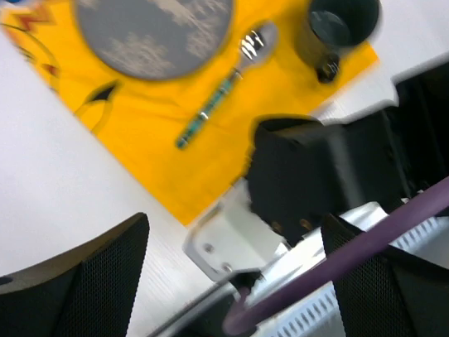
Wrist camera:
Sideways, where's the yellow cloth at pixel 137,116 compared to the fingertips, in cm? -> Approximately 13.7 cm to the left.
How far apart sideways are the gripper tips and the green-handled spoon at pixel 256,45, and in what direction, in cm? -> 2.6 cm to the right, more or less.
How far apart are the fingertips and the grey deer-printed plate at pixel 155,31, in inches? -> The fingertips are 15.2 in from the grey deer-printed plate at pixel 155,31.
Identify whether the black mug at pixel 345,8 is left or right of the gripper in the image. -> Confirmed: right.
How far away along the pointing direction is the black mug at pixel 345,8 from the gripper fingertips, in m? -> Estimated 0.352 m.
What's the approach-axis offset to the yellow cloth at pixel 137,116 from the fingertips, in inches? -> It's 10.7 in.
